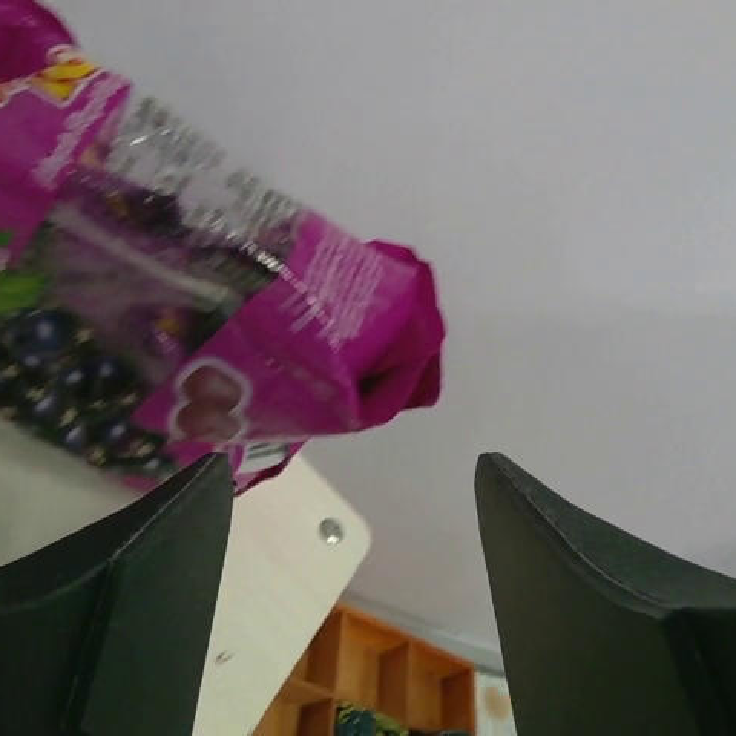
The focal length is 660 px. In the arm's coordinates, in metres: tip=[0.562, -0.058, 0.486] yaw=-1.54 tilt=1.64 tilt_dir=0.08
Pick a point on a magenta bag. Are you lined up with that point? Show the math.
Magenta bag: at (98, 282)
Going straight down, the gripper lands at: (144, 638)
Error right in the image ≈ -0.064 m
Error up in the image ≈ 0.041 m
Image right, in the arm's axes = (cos(yaw), sin(yaw)) = (cos(-1.54), sin(-1.54)) = (0.031, -1.000)
Image up, in the arm's axes = (-sin(yaw), cos(yaw)) = (1.000, 0.031)
Move = error right × image right + error up × image up = -0.064 × (0.031, -1.000) + 0.041 × (1.000, 0.031) = (0.039, 0.065) m
New position = tip + move = (0.562, -0.058) + (0.039, 0.065) = (0.601, 0.007) m
Length of the move = √(0.039² + 0.065²) = 0.076 m
Lined up (within 0.02 m)? 0.076 ≥ 0.02, so no
